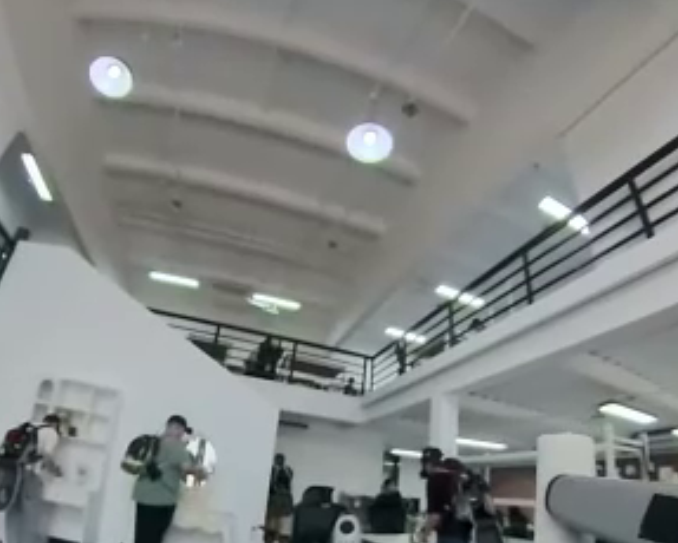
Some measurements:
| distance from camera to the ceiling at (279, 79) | 5.3 m |
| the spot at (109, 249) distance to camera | 7.4 m |
